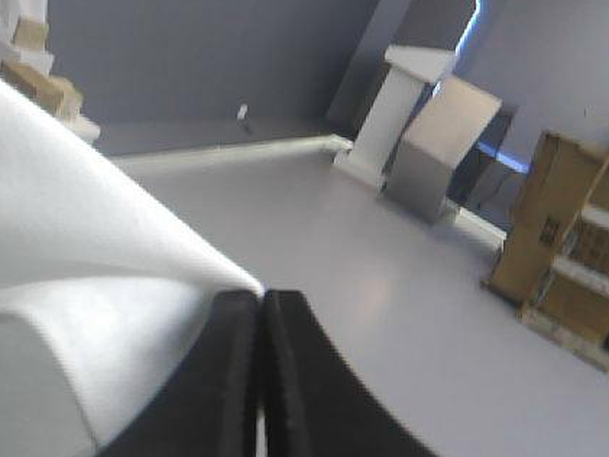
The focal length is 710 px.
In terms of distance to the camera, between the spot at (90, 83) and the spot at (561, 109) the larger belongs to the spot at (561, 109).
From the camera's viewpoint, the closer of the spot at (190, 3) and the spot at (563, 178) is the spot at (190, 3).
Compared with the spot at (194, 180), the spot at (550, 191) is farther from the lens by 68 centimetres.
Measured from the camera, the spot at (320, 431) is 8 centimetres away.
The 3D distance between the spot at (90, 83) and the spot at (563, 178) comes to 320 centimetres.
